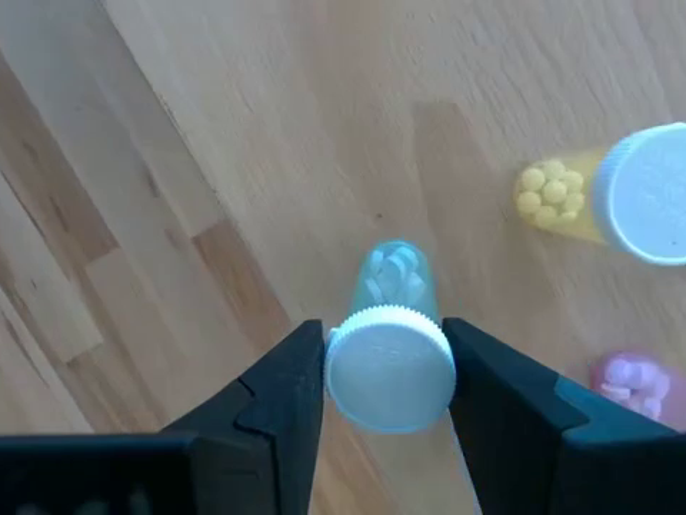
point (532, 206) distance to camera - 14.3cm
point (505, 37) camera range - 13.9cm
estimated depth of point (275, 243) - 15.2cm
